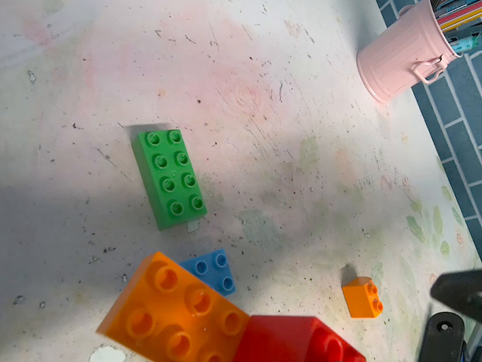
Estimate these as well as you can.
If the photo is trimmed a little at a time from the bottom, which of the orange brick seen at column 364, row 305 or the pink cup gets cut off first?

The orange brick

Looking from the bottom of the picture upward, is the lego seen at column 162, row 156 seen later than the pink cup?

No

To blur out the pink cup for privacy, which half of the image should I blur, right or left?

Right

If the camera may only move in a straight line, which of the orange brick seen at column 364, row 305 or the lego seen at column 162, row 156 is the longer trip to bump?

The orange brick

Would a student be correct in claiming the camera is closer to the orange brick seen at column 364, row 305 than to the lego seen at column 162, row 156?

No

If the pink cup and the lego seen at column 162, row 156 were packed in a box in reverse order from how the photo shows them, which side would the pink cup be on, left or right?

Left

